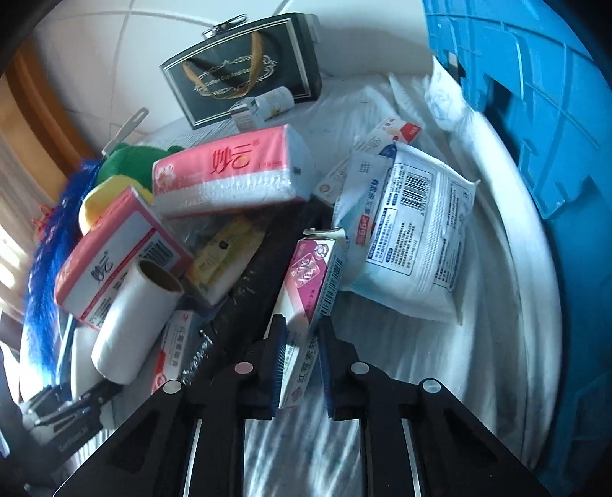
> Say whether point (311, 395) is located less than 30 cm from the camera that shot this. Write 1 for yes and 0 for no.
1
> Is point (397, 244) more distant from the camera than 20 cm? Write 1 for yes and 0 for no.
0
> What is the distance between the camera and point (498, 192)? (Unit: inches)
About 4.9 in
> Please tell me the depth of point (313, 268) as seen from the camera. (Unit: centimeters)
About 12.4 cm
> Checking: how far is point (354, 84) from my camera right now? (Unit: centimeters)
About 36.3 cm
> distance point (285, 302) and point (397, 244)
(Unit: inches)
About 2.8 in
